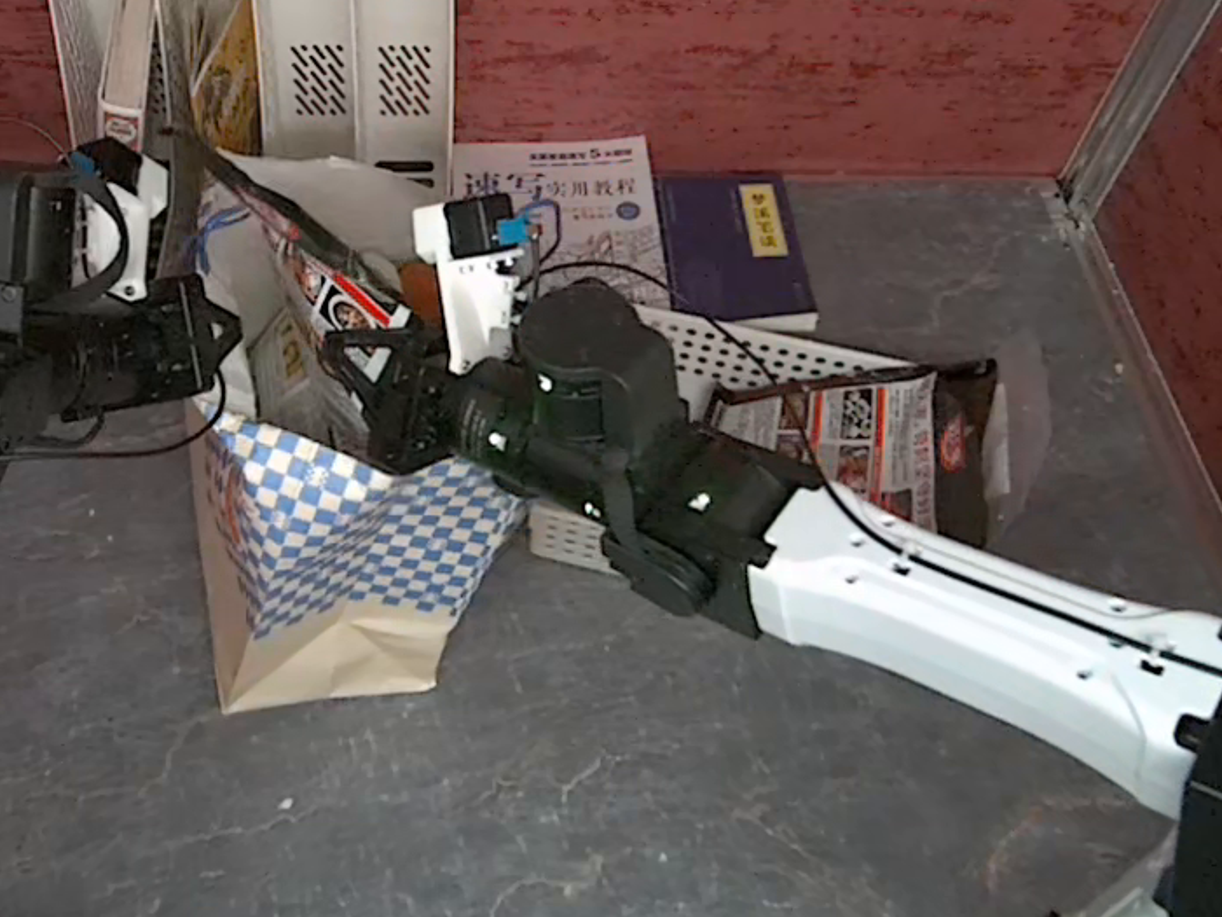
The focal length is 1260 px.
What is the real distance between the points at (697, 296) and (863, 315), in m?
0.148
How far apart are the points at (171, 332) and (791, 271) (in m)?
0.671
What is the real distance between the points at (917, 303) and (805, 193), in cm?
15.4
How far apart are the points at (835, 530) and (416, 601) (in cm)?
35.3
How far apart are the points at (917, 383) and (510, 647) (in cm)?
37.0
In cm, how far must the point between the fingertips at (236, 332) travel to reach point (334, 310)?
7.5
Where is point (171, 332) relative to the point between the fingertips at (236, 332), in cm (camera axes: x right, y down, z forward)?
-1.8, -0.3, -10.5
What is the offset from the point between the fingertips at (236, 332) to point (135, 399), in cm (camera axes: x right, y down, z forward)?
-4.0, 3.3, -9.5
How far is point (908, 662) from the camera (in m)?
0.530
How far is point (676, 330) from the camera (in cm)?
103.1
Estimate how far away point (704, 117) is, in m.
1.223
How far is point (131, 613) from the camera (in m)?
0.948
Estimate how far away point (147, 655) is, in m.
0.925
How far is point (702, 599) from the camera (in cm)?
57.6
